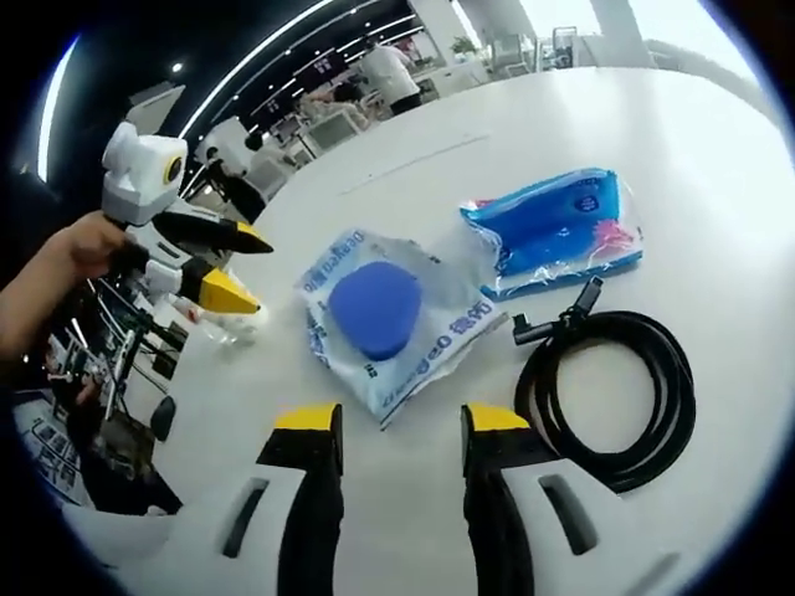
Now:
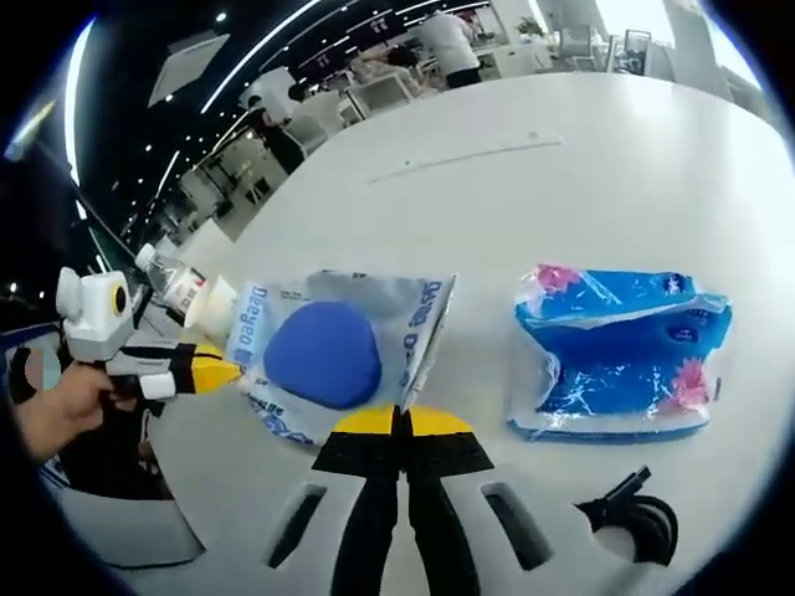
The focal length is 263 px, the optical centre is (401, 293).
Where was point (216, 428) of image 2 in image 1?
[232, 414]
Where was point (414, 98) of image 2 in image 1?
[362, 131]
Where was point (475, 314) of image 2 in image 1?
[441, 244]
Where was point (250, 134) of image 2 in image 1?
[208, 189]
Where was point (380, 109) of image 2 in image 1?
[331, 146]
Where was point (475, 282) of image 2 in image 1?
[437, 228]
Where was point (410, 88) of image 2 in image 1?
[358, 122]
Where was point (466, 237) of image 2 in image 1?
[425, 206]
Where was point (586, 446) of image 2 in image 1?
[550, 290]
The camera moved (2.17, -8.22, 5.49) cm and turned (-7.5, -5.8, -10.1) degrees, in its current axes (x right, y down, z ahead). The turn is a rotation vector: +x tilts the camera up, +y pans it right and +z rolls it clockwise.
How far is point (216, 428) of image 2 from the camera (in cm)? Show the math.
Match in image 1: (232, 414)
Lens distortion: too large to triangulate
Depth by eye ≈ 21.7 cm
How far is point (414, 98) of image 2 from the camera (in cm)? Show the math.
Match in image 1: (362, 131)
Lens distortion: too large to triangulate
Depth by eye ≈ 175.6 cm
